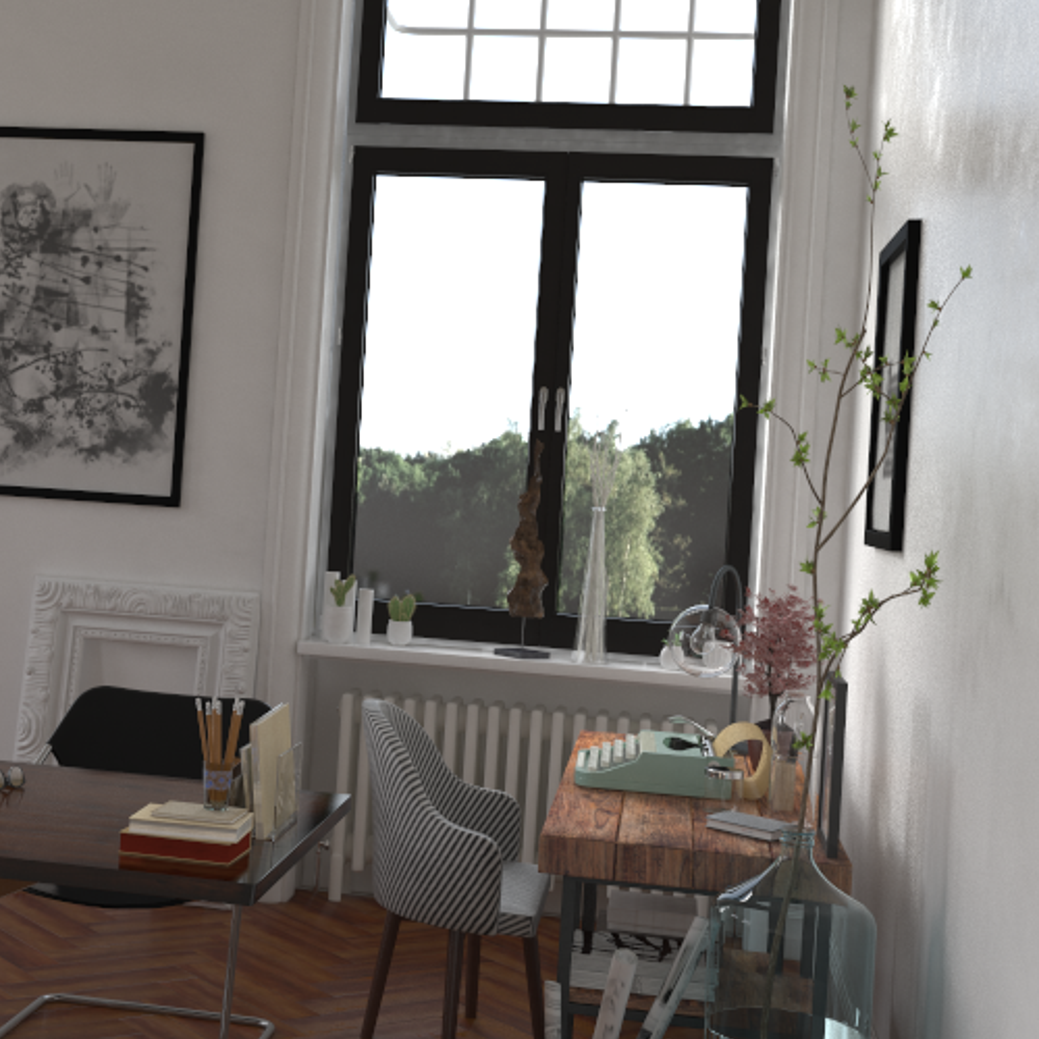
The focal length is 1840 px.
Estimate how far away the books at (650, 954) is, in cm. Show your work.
Opposite edges: (571, 958), (699, 929)
Actual size ≈ 29.3 cm
Apparent size = √((699 - 571)² + (958 - 929)²) = 131 px
Distance = focal length × actual size / apparent size = 1840 × 29.3 / 131 = 411.5 cm
